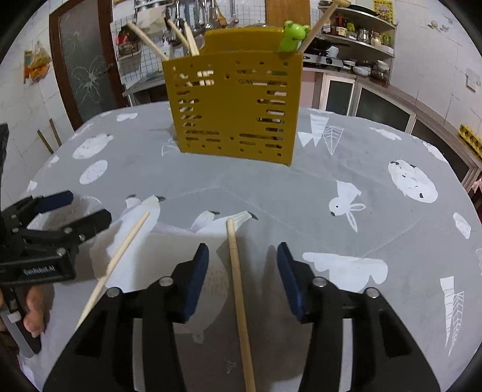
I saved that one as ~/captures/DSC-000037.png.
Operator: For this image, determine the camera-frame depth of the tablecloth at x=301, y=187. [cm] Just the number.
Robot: 18.9
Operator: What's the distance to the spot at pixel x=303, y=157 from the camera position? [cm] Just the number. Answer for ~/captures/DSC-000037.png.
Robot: 22.5
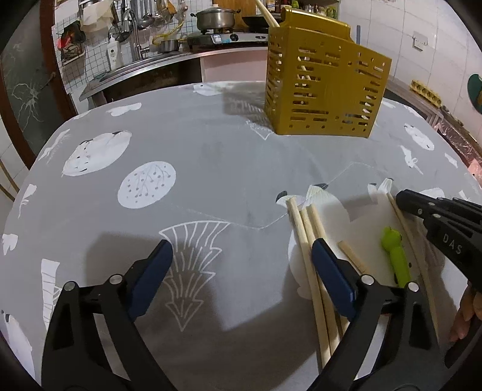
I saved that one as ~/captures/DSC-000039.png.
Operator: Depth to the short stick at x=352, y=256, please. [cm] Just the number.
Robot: 11.6
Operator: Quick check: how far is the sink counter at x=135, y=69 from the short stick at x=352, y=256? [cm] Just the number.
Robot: 94.9
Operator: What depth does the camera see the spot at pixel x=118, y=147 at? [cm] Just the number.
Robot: 19.9
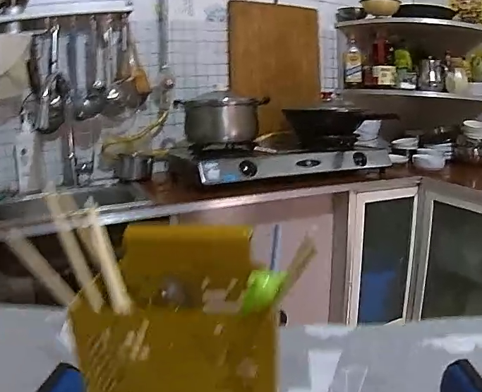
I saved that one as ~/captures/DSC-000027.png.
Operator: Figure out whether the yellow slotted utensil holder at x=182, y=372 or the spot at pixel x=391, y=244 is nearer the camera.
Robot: yellow slotted utensil holder at x=182, y=372
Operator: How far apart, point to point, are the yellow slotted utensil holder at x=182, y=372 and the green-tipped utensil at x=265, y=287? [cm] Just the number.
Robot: 9.3
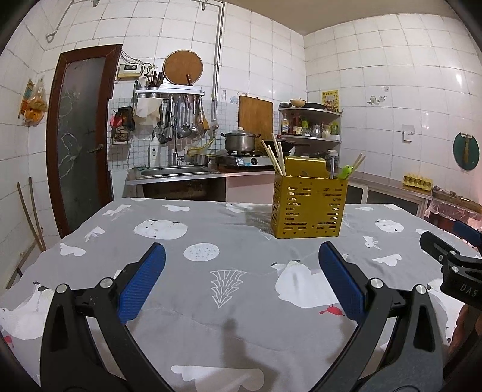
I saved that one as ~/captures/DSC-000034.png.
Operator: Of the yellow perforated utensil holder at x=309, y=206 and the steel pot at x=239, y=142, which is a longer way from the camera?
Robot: steel pot
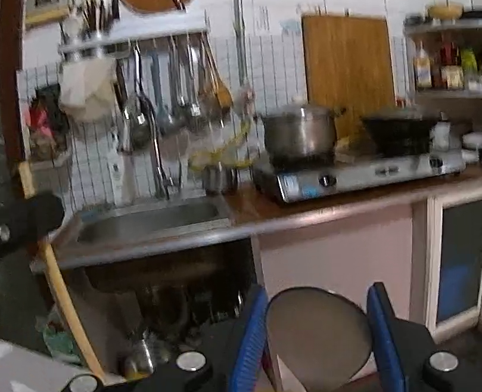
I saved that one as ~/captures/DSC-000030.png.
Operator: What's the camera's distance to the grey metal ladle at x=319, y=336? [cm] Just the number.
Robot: 10.6
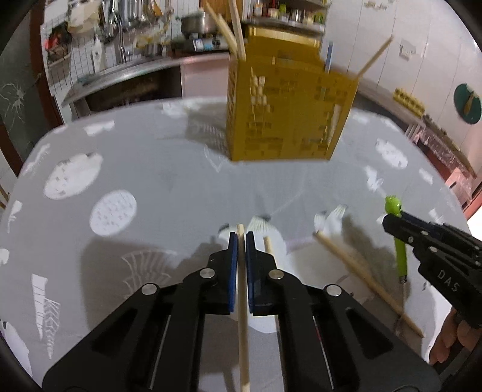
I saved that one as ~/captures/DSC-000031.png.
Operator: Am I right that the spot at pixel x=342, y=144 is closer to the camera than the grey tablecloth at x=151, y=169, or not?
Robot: no
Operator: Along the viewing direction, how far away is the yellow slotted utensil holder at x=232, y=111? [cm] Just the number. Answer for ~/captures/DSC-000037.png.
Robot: 18.7
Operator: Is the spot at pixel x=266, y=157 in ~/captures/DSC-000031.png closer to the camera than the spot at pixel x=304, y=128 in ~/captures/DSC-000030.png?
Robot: yes
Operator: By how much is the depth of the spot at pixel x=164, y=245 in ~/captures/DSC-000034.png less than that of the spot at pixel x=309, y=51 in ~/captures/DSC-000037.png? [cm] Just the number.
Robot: 64.2
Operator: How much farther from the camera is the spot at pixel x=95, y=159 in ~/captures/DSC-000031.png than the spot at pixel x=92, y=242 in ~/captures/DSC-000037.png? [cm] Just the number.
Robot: 6.9
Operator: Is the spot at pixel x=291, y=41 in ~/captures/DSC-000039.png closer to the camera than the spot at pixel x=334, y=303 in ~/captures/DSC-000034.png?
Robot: yes
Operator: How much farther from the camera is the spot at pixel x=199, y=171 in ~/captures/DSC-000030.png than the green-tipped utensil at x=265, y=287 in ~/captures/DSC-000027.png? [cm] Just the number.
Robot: 116.1
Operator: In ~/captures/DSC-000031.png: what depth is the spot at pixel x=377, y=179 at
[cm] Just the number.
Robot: 24.3
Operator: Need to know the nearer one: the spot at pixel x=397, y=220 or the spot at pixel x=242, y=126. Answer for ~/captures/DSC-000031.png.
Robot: spot at pixel x=397, y=220
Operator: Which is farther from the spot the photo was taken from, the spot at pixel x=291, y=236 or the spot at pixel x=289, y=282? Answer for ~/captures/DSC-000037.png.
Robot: spot at pixel x=291, y=236
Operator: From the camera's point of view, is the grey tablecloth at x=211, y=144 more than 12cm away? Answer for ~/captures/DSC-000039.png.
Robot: yes
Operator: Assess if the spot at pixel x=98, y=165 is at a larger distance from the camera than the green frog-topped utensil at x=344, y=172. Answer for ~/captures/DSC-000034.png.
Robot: yes
